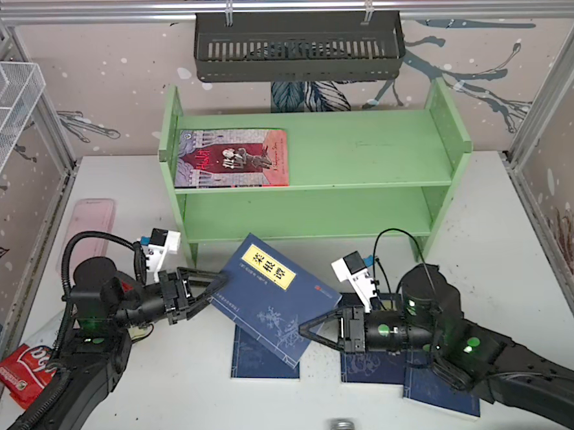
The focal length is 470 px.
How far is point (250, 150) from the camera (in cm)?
85.1
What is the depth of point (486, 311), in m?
0.953
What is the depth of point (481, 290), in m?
0.992
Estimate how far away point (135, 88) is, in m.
1.116
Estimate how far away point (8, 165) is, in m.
0.805
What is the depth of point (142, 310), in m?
0.691
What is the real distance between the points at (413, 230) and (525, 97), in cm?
49.3
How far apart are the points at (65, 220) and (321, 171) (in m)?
0.648
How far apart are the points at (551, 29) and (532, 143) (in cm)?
30.9
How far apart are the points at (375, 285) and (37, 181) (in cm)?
86.1
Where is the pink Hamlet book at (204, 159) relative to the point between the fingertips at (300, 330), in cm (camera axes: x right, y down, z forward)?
-16.3, -26.9, 12.7
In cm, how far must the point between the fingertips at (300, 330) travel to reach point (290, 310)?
3.4
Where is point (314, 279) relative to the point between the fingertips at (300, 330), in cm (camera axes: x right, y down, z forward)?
2.3, -7.3, 1.6
